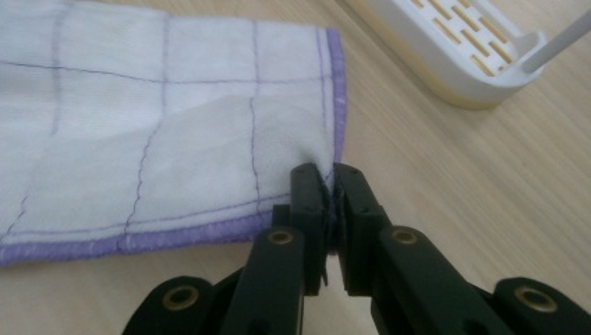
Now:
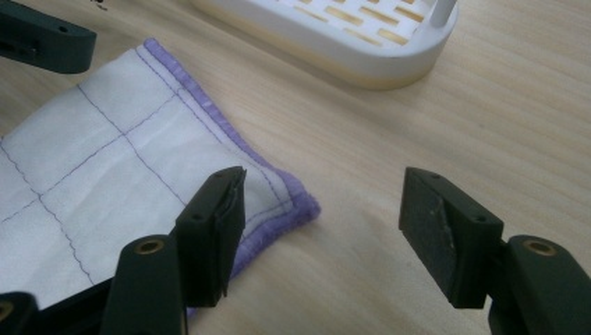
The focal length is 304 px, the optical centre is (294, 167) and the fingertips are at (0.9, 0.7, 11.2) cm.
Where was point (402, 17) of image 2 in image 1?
[493, 52]
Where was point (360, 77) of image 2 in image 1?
[444, 89]
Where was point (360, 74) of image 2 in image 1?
[446, 86]
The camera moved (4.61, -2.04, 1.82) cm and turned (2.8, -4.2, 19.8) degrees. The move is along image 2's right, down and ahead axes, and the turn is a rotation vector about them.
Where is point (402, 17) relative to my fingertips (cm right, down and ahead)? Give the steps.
Match in image 1: (493, 52)
Lens distortion: small
Corrected for the turn = (493, 52) rotated by (-2.8, 4.2, -19.8) degrees = (470, -2)
Disparity in x = 470 - 402 = 68 px
Pixels from centre = 470 - 294 = 176 px
Depth = (focal length * move right - pixels from centre * move ahead) / disparity = (304 * 4.61 - 176 * 1.82) / 68 = (1401.44 - 320.32) / 68 = 1081.12 / 68 = 15.9 cm
Right of the camera = (x - centre x) * depth / focal length = (402 - 294) * 15.9 / 304 = 5.6 cm
Down from the camera = (y - centre y) * depth / focal length = (17 - 167) * 15.9 / 304 = -7.8 cm
From the fingertips = (right, down, depth) - fingertips = (5.6, -7.8, 15.9) - (0.9, 0.7, 11.2) = (4.7, -8.5, 4.7) cm
Would closing now pinch that exact spot? no
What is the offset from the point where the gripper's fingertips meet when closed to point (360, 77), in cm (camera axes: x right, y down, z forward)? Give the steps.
Match in image 1: (444, 89)
Lens distortion: small
Corrected for the turn = (444, 89) rotated by (-2.8, 4.2, -19.8) degrees = (436, 51)
Disparity in x = 436 - 360 = 76 px
Pixels from centre = 436 - 294 = 142 px
Depth = (focal length * move right - pixels from centre * move ahead) / disparity = (304 * 4.61 - 142 * 1.82) / 76 = (1401.44 - 258.44) / 76 = 1143 / 76 = 15.0 cm
Right of the camera = (x - centre x) * depth / focal length = (360 - 294) * 15.0 / 304 = 3.3 cm
Down from the camera = (y - centre y) * depth / focal length = (77 - 167) * 15.0 / 304 = -4.4 cm
From the fingertips = (right, down, depth) - fingertips = (3.3, -4.4, 15.0) - (0.9, 0.7, 11.2) = (2.4, -5.1, 3.8) cm
Would closing now pinch that exact spot? no
